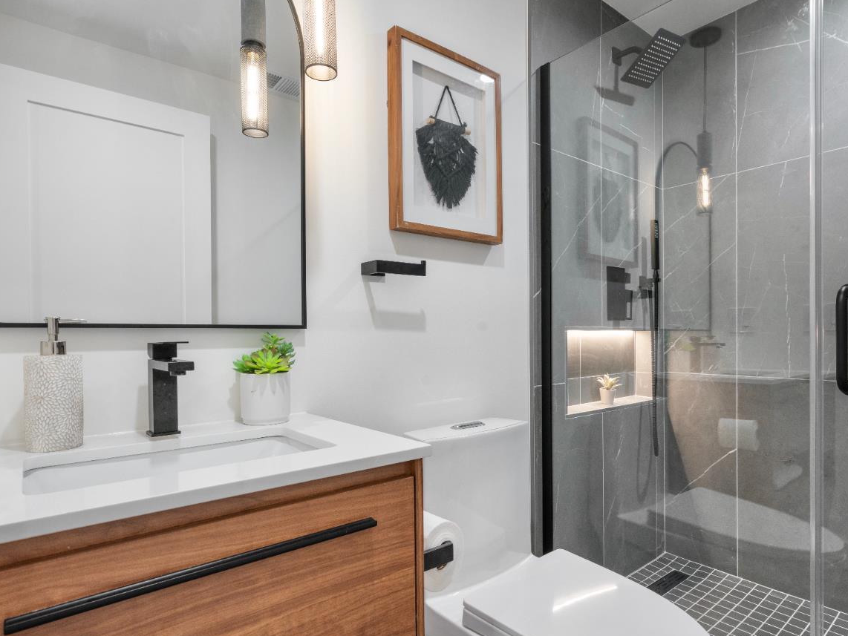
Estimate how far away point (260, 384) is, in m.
0.968
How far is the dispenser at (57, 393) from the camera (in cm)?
79.3
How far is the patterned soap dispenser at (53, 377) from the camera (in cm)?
79.3
